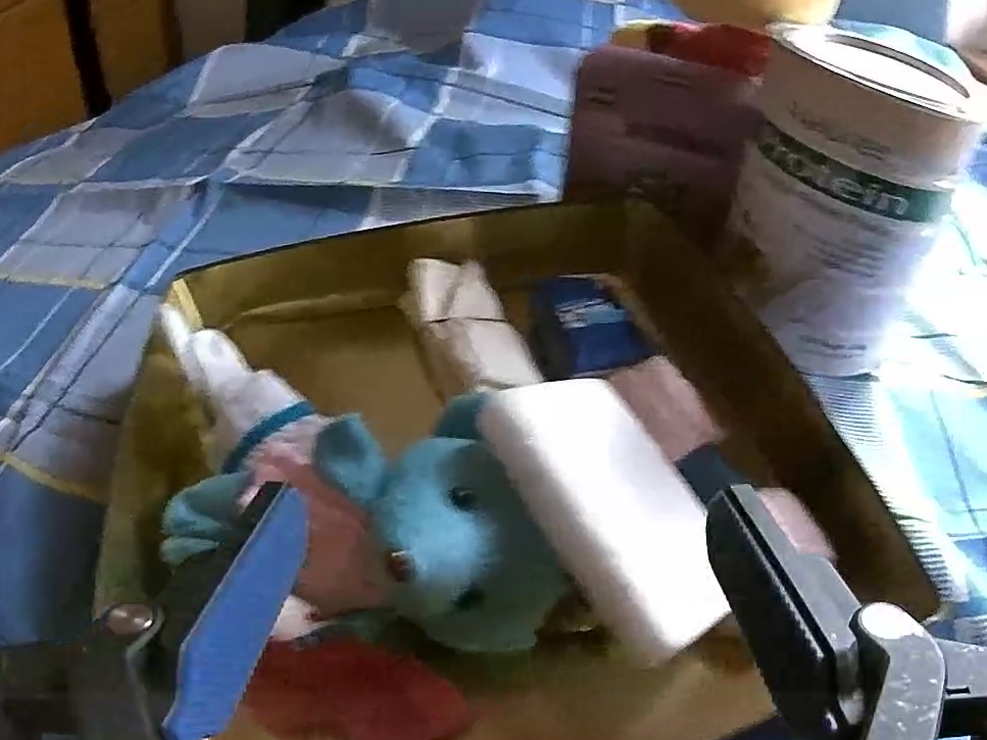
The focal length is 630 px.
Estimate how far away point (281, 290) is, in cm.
34.0
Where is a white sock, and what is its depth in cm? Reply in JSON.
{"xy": [236, 383], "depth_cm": 25.0}
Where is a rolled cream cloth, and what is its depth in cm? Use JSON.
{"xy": [471, 322], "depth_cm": 30.1}
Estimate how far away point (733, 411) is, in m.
0.287
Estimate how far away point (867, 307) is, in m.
0.289
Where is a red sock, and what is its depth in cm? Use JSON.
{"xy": [368, 699], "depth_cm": 16.8}
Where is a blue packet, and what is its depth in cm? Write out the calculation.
Location: (588, 322)
Opposite edges: (529, 331), (634, 321)
Size in the image = sqrt((634 - 529)**2 + (331 - 321)**2) = 105 px
Physical size ~ 5.2 cm
Depth = focal length * physical size / size in the image = 630 * 5.2 / 105 = 31.2 cm
